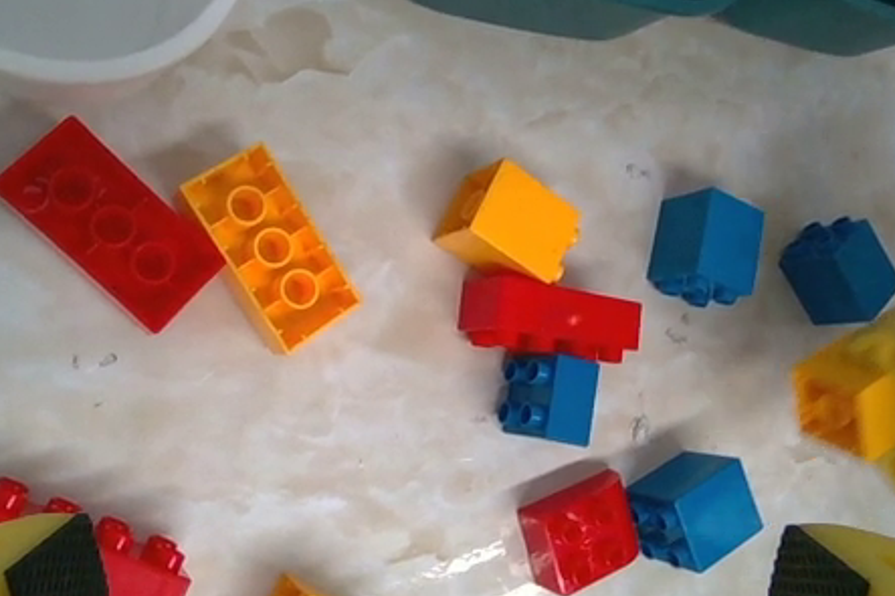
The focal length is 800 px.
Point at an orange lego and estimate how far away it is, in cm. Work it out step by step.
Position in the image: (293, 291)
Edge pixels: (216, 166), (319, 330)
Size in the image = √((319 − 216)² + (330 − 166)²) = 194 px
Real size ≈ 6.3 cm
Distance from the camera = focal length × real size / size in the image = 800 × 6.3 / 194 = 26.0 cm
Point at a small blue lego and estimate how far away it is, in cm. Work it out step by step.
Position in the image: (693, 506)
Edge pixels: (639, 530), (750, 492)
Size in the image = √((750 − 639)² + (530 − 492)²) = 117 px
Real size ≈ 4.8 cm
Distance from the camera = focal length × real size / size in the image = 800 × 4.8 / 117 = 32.8 cm
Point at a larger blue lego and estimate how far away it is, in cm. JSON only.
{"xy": [837, 267], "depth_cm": 36.3}
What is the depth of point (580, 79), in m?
0.35
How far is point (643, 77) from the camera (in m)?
0.36
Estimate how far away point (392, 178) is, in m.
0.30
